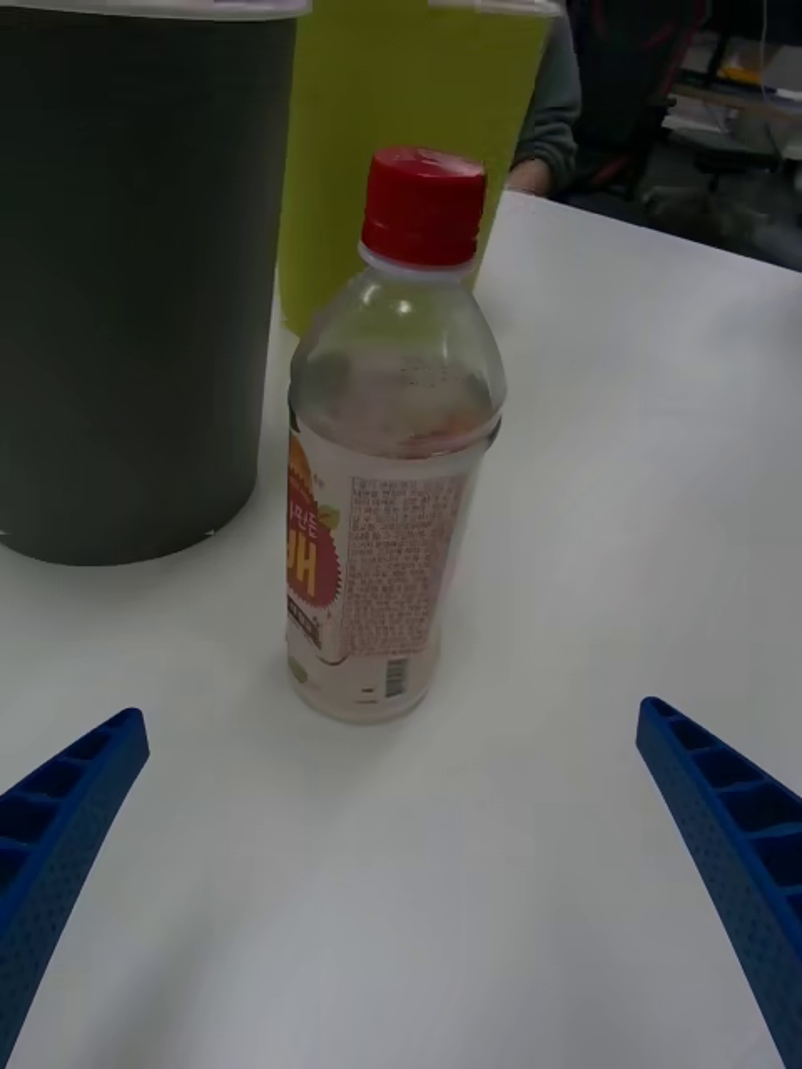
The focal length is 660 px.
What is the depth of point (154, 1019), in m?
0.20
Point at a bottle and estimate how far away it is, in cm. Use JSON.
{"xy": [393, 410], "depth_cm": 18.0}
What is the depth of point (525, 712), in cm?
29.6
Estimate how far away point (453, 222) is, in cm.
16.2
